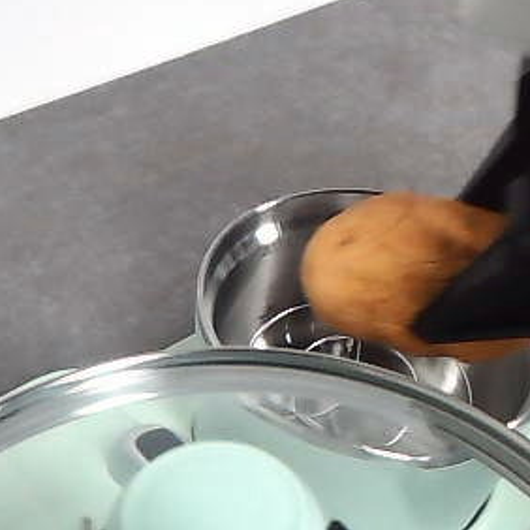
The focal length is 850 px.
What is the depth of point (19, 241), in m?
0.589
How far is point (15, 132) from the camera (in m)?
0.676
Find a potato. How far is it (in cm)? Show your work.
Location: (388, 252)
Edge pixels: (409, 354), (430, 195)
Apparent size = sqrt((430 - 409)**2 + (354 - 195)**2) = 160 px
Real size ~ 6.4 cm
Depth = focal length * real size / apparent size = 850 * 6.4 / 160 = 34.0 cm
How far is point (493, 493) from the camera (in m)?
0.404
